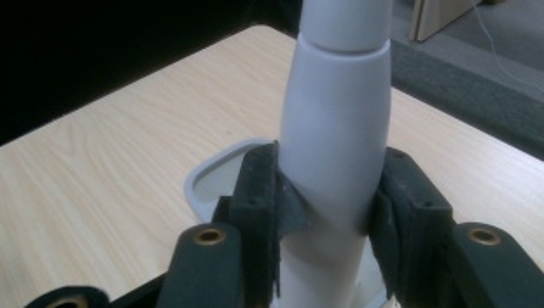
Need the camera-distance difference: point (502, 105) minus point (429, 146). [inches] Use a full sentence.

The additional distance from the camera to point (502, 105), beyond point (429, 146), is 39.9 inches.

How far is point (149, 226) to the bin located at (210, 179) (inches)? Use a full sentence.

The straight-line distance between point (149, 226) and the bin located at (210, 179) is 5.5 inches.

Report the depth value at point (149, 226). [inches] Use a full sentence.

The image puts point (149, 226) at a depth of 15.0 inches.

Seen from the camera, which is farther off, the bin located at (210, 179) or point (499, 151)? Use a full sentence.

Of the bin located at (210, 179) and point (499, 151), the one sitting further away is point (499, 151).

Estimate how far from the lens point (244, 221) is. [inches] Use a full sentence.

In this image, the depth of point (244, 221) is roughly 2.9 inches.

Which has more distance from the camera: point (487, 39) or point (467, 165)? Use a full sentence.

Comparing point (467, 165) with point (487, 39), the object at greater depth is point (487, 39).

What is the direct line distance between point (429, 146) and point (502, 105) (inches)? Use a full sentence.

The 3D distance between point (429, 146) and point (502, 105) comes to 49.5 inches.

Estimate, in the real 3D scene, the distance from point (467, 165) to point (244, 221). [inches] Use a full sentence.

The 3D distance between point (467, 165) and point (244, 221) comes to 15.3 inches.

